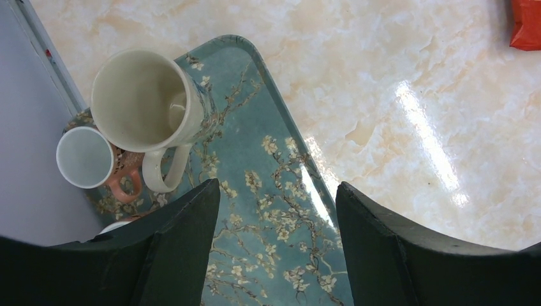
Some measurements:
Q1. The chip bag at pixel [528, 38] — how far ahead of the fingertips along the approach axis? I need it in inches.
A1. 9.5in more.

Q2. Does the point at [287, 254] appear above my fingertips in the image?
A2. No.

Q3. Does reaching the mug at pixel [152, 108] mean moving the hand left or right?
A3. Left.

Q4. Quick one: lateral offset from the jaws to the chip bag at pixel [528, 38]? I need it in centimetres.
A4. Around 30.8cm to the right.

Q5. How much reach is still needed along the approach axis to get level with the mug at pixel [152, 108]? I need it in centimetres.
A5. 17.5cm or so.

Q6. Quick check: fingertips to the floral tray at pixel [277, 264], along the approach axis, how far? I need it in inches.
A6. It's 1.9in.

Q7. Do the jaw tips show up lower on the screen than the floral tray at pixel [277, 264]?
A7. No.

